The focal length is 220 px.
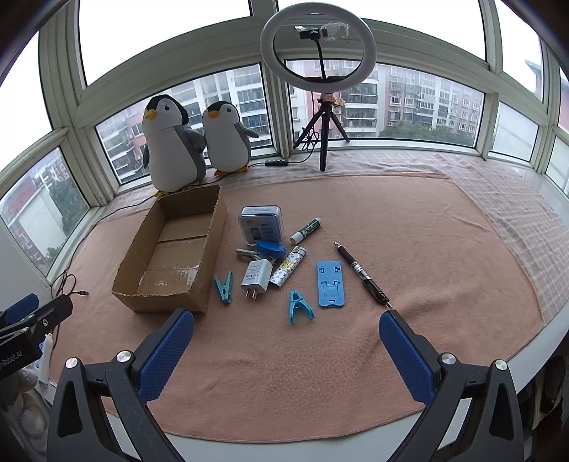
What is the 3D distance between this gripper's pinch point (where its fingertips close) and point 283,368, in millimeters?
162

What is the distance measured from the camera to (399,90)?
0.538m

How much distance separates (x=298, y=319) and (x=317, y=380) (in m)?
0.090

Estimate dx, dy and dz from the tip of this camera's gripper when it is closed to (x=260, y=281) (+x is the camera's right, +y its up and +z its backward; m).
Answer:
(-0.036, -0.013, -0.177)

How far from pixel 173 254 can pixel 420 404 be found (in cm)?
48.2

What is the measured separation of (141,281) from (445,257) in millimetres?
574

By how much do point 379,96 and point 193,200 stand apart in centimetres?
66.8

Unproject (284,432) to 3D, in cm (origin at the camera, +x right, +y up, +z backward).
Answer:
(-0.1, -21.4, -18.4)

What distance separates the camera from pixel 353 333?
0.263 metres

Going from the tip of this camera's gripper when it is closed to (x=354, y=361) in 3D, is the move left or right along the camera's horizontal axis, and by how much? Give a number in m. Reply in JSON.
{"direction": "right", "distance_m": 0.083}

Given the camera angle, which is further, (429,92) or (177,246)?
(429,92)

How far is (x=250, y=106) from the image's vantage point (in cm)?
57.2

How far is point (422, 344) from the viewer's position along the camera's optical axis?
7.1 cm

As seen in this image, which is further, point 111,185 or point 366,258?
point 111,185

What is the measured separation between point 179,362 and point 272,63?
622 millimetres

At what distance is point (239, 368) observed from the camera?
247 millimetres

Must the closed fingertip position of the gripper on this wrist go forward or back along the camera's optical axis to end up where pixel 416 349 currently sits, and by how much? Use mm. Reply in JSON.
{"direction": "back", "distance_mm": 60}

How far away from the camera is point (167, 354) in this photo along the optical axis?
0.253ft

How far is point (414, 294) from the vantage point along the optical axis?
286 mm

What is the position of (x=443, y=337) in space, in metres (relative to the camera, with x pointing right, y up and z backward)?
(0.223, -0.129, -0.230)

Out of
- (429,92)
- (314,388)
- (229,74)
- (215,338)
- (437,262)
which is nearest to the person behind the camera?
(314,388)

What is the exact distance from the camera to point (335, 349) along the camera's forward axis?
0.252 m

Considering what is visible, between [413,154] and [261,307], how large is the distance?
27.92 inches

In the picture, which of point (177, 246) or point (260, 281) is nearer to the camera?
point (260, 281)

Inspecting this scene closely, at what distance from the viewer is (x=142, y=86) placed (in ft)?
1.350

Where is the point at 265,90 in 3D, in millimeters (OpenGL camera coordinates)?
(-60, 459, -524)

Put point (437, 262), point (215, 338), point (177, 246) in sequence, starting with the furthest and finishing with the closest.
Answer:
1. point (177, 246)
2. point (437, 262)
3. point (215, 338)
